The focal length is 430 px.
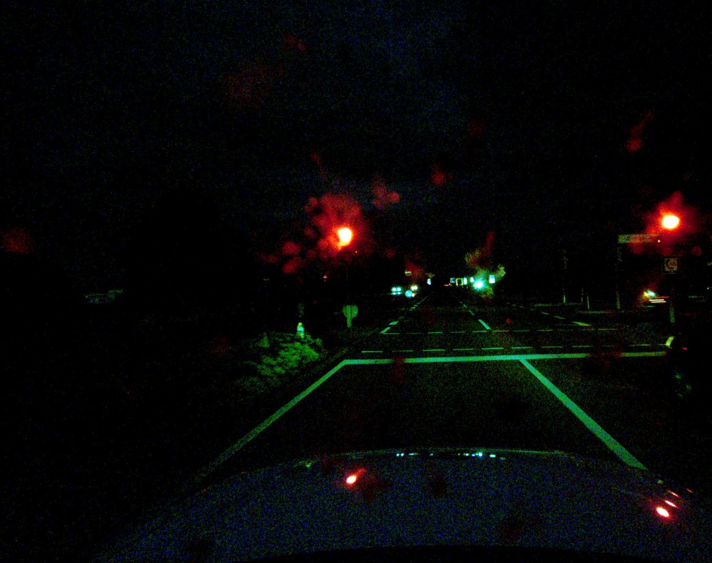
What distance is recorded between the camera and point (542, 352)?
8.64m

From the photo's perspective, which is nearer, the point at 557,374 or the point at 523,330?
the point at 557,374

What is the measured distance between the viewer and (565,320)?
1594 cm

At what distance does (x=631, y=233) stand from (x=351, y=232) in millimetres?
14405

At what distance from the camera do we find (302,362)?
761 cm

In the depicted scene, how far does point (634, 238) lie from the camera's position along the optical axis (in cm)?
1944

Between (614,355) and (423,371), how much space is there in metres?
4.00

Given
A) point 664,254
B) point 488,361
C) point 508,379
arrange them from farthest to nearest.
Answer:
point 664,254
point 488,361
point 508,379

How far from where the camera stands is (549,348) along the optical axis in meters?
9.18

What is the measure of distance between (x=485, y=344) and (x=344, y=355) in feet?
11.5

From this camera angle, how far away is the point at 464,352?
9342 mm

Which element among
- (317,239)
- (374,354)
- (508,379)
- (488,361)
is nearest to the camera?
(508,379)

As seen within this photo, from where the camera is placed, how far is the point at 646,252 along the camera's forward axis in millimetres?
12875

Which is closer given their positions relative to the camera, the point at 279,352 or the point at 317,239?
the point at 279,352

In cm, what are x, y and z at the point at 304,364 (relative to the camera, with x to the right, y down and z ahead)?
(-85, 142, 772)

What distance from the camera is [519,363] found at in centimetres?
765

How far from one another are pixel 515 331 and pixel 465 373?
6604 mm

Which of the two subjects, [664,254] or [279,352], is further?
[664,254]

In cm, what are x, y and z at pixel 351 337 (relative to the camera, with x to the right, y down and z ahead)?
(-9, 163, 1302)

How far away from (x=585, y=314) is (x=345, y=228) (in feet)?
39.8

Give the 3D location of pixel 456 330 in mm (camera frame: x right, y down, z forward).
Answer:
(3285, 1601, 13855)

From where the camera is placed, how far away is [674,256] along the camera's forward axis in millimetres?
12428

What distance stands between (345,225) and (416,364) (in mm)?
8045
